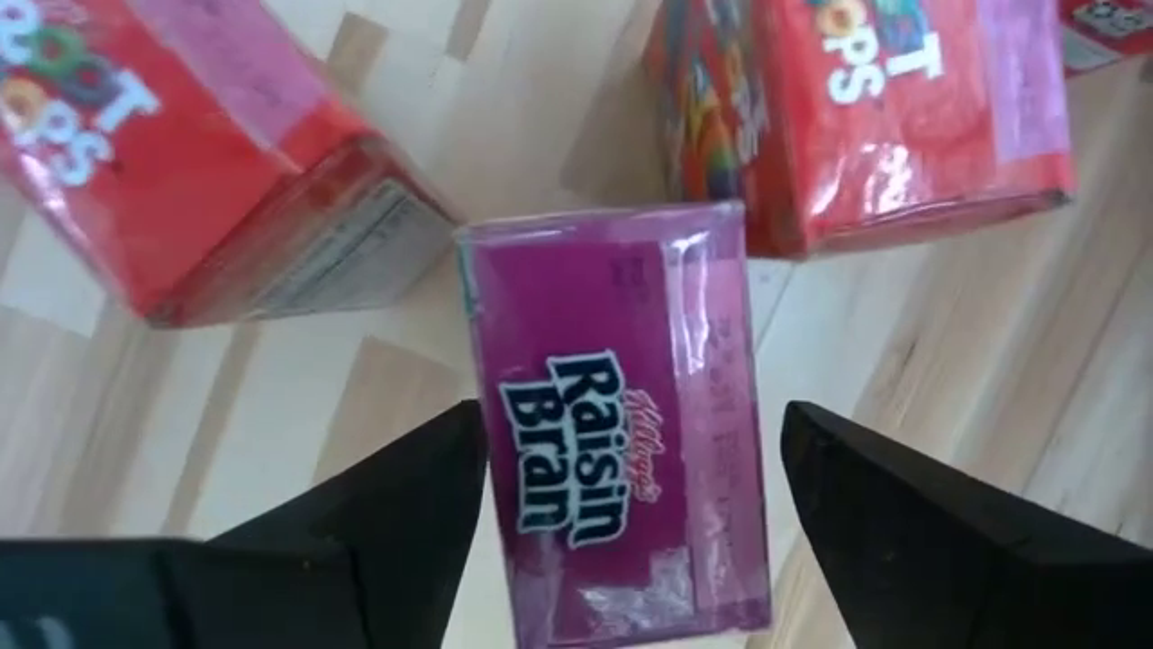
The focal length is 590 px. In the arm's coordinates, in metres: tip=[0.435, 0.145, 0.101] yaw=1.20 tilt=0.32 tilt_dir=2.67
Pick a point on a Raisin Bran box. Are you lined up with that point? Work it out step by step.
Raisin Bran box: pixel (606, 291)
Spot straight below the gripper: (634, 426)
Gap right in the image ≈ -0.008 m
Gap up in the image ≈ 0.025 m
Image right, in the arm's axes = (cos(yaw), sin(yaw)) = (cos(1.20), sin(1.20)) = (0.362, 0.932)
Image up, in the arm's axes = (-sin(yaw), cos(yaw)) = (-0.932, 0.362)
Move = gap right * image right + gap up * image up = -0.008 * (0.362, 0.932) + 0.025 * (-0.932, 0.362) = (-0.026, 0.002) m
Target = tip + move = (0.435, 0.145) + (-0.026, 0.002) = (0.409, 0.147) m
Length of the move = sqrt((-0.026)^2 + 0.002^2) = 0.026 m
Lined up (within 0.02 m)? 0.026 >= 0.02, so no
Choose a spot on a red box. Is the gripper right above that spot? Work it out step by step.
Red box: pixel (242, 208)
Spot straight below the gripper: (634, 426)
Gap right in the image ≈ -0.059 m
Gap up in the image ≈ 0.036 m
Image right, in the arm's axes = (cos(yaw), sin(yaw)) = (cos(1.20), sin(1.20)) = (0.362, 0.932)
Image up, in the arm's axes = (-sin(yaw), cos(yaw)) = (-0.932, 0.362)
Move = gap right * image right + gap up * image up = -0.059 * (0.362, 0.932) + 0.036 * (-0.932, 0.362) = (-0.055, -0.042) m
Target = tip + move = (0.435, 0.145) + (-0.055, -0.042) = (0.380, 0.103) m
Length of the move = sqrt((-0.055)^2 + (-0.042)^2) = 0.069 m
Lined up (within 0.02 m)? 0.069 >= 0.02, so no
